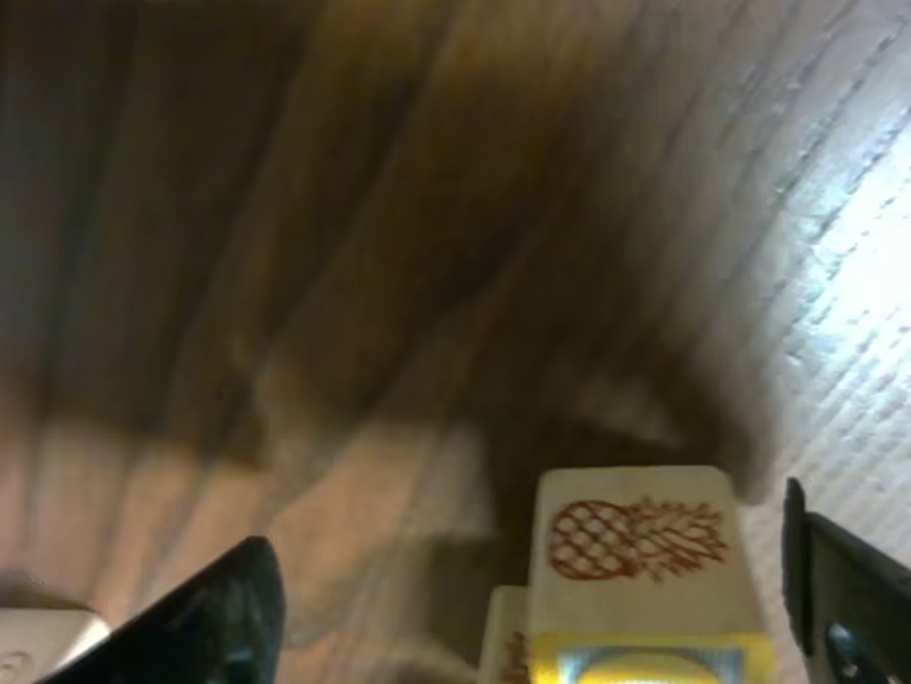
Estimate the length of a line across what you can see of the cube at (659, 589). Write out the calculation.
Real span: about 2.8 cm
Edge pixels: (530, 589), (755, 589)
Span in pixels = 755 - 530 = 225 px
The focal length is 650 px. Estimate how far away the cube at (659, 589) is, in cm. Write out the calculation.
Distance from the camera = focal length * real span / span in pixels = 650 * 2.8 / 225 = 8.1 cm
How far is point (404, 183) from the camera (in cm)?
8.5
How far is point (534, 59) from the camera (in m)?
0.076
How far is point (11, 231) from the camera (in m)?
0.093
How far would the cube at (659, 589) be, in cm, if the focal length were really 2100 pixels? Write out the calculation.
Distance from the camera = focal length * real span / span in pixels = 2100 * 2.8 / 225 = 26.1 cm
